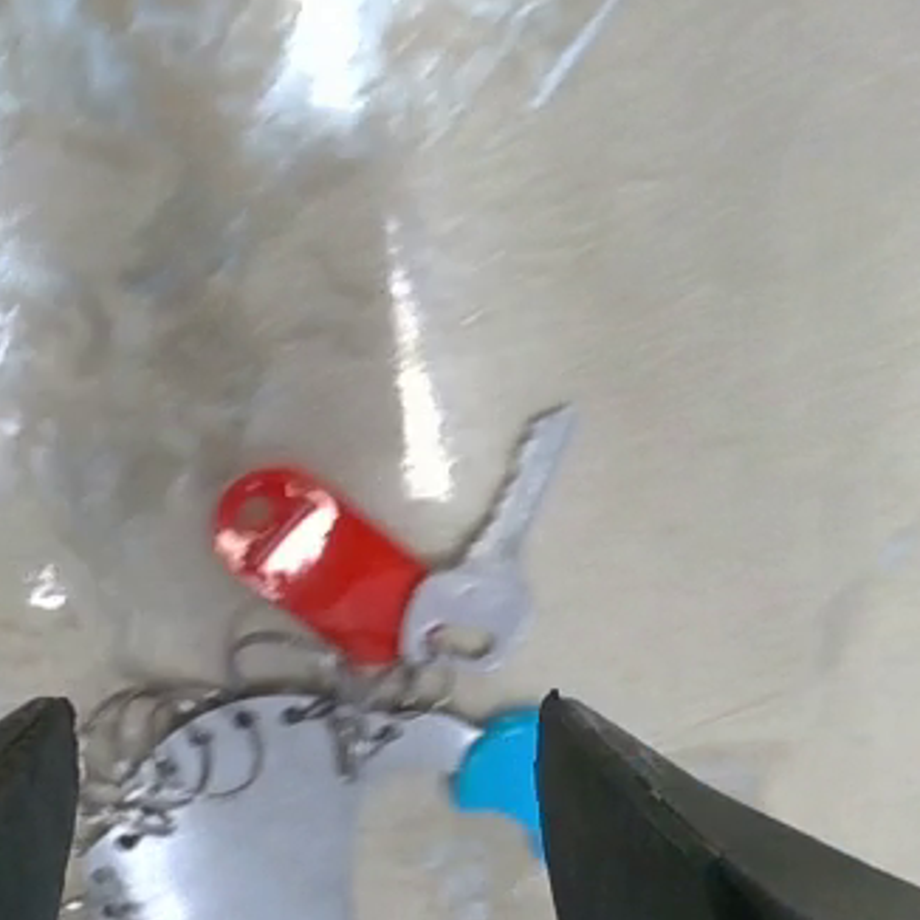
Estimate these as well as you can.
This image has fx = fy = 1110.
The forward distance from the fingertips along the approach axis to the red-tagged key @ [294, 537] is 50 mm.
